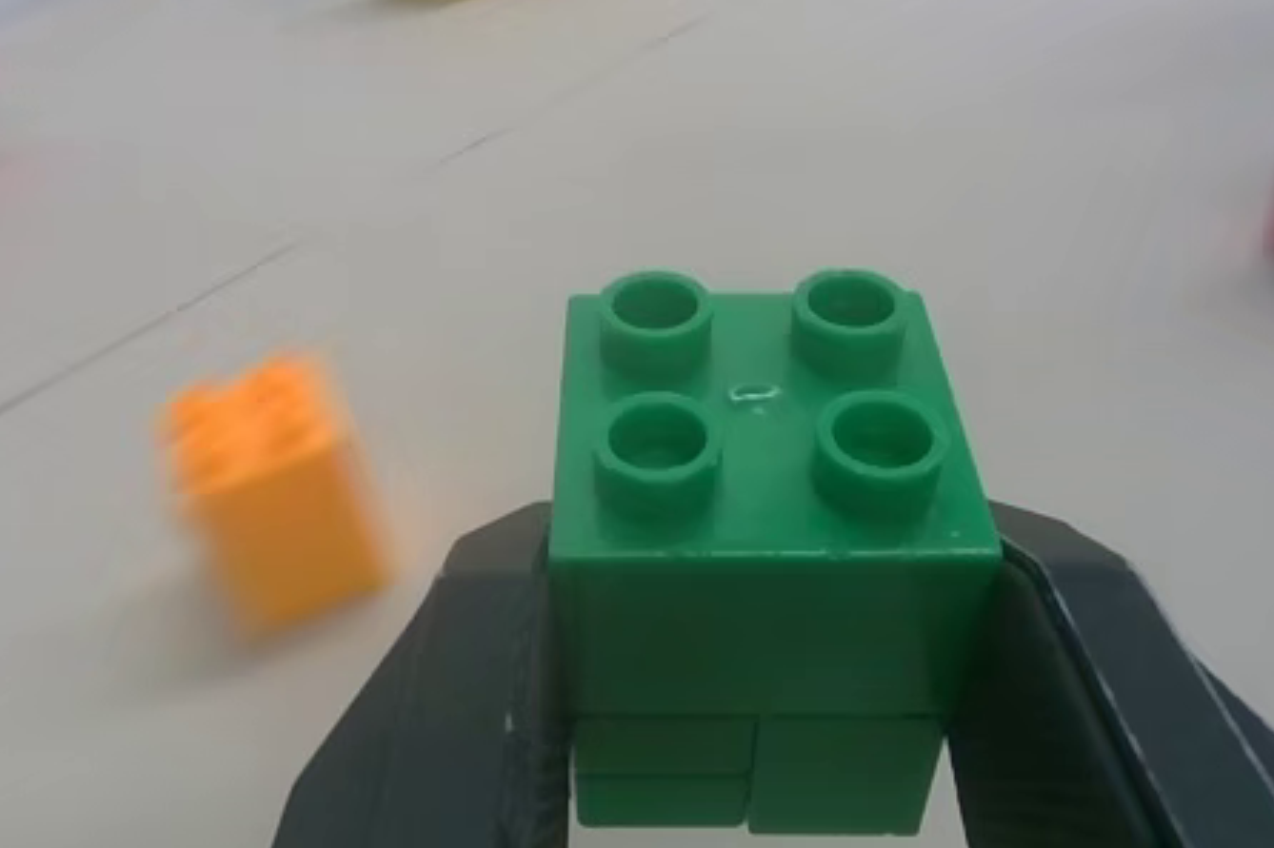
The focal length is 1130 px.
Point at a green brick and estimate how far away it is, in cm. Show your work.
Pixel: (769, 535)
Edges: (555, 493), (981, 493)
Span in pixels = 981 - 555 = 426 px
Real span: about 3.0 cm
Depth = focal length * real span / span in pixels = 1130 * 3.0 / 426 = 8.0 cm
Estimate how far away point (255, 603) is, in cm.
20.3
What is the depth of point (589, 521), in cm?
7.7
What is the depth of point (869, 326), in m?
0.083
